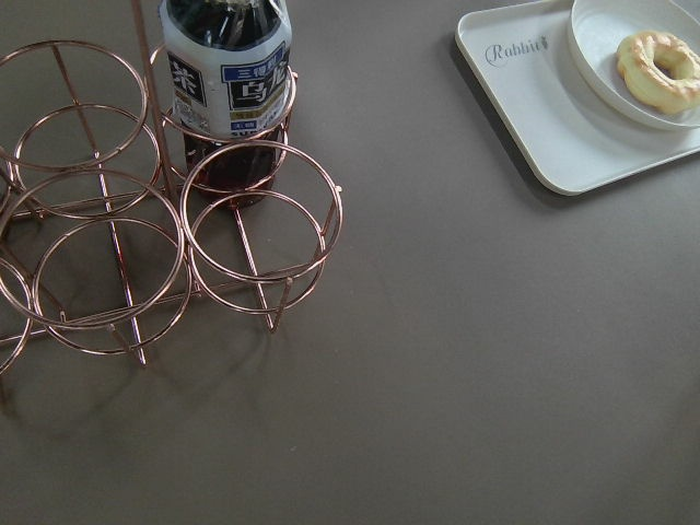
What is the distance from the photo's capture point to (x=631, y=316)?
17.48 inches

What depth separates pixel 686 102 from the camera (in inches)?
20.55

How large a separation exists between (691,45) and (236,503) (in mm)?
672

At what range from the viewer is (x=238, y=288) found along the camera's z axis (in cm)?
37.6

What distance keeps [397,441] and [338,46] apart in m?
0.36

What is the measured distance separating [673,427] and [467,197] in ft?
0.83

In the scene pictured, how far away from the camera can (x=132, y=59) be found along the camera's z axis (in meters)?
0.43

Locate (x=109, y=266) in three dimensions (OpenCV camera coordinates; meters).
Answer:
(-0.171, 0.001, 0.361)

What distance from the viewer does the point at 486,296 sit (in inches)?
16.49

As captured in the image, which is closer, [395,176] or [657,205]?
[395,176]

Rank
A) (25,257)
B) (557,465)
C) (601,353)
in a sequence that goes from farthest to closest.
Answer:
(601,353) → (557,465) → (25,257)

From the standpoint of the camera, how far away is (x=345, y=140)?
0.45 m

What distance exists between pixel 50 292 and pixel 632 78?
1.868 feet

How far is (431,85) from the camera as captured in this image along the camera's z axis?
491mm

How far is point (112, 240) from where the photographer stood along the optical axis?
0.37 meters

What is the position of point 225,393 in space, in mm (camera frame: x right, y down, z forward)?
(-85, 87, 346)

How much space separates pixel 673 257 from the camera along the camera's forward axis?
0.48m

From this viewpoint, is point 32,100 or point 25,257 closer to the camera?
point 25,257

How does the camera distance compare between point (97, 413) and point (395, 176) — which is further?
point (395, 176)

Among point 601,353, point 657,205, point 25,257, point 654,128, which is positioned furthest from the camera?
point 654,128

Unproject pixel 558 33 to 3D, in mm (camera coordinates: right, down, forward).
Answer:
(227, -254, 555)

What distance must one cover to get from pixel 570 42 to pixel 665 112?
4.94 inches
